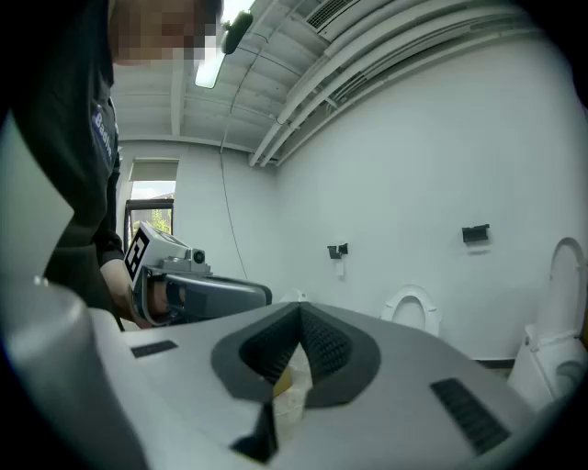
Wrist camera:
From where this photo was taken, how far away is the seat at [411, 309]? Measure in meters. 0.622
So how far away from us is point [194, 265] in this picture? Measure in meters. 0.153
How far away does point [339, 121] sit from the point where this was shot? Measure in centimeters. 128.7
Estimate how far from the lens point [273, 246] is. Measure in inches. 82.0
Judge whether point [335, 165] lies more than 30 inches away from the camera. yes
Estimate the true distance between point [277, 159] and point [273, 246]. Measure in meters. 1.487
